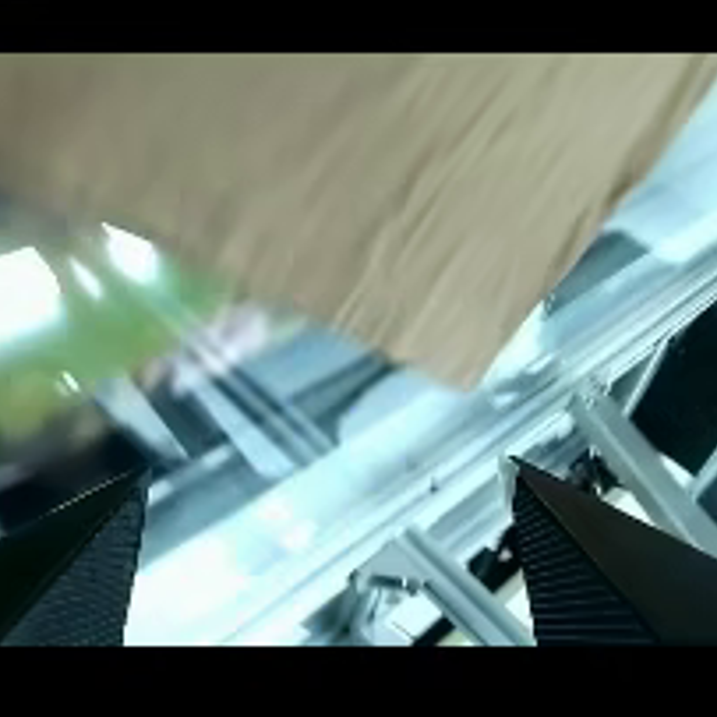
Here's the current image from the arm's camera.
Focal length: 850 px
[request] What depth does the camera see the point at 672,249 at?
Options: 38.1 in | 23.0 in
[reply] 23.0 in
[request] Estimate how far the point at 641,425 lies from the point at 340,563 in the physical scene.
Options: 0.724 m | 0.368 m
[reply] 0.368 m
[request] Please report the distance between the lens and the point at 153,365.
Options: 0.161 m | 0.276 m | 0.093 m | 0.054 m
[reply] 0.276 m
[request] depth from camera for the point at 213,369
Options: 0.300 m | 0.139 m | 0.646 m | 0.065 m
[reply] 0.300 m
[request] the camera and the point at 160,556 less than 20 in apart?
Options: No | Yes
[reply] Yes
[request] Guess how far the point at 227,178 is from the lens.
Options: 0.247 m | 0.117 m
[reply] 0.247 m
